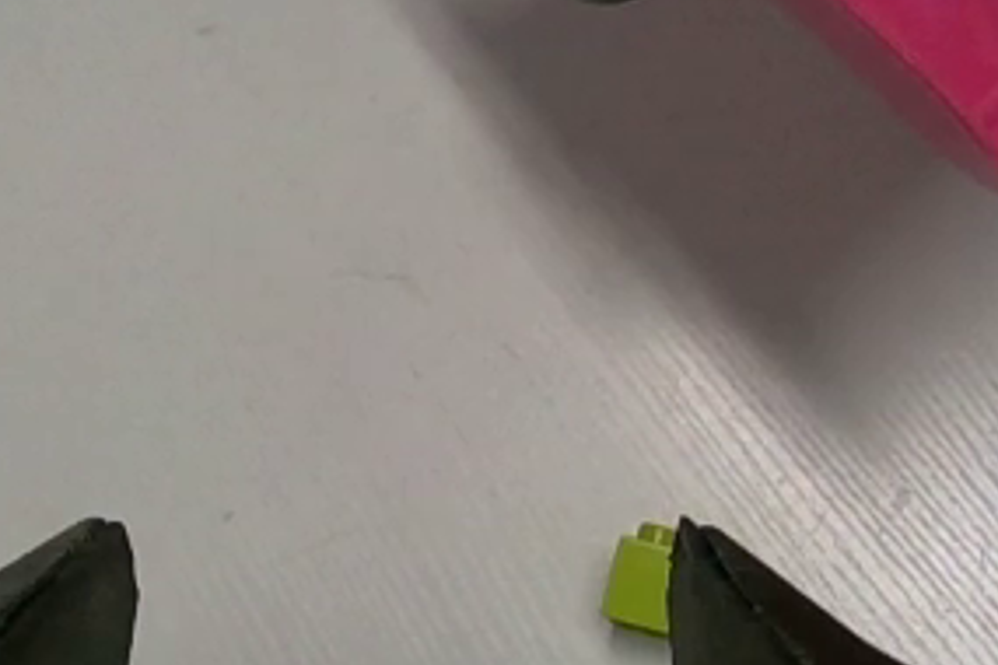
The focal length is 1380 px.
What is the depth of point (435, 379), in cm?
36.4
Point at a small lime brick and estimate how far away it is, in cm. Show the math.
Location: (642, 579)
Opposite edges: (635, 631), (643, 526)
Size in the image = sqrt((643 - 635)^2 + (631 - 526)^2) = 105 px
Actual size ≈ 2.4 cm
Distance = focal length * actual size / size in the image = 1380 * 2.4 / 105 = 31.5 cm
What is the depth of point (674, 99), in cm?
36.9
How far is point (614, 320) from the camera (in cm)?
35.8
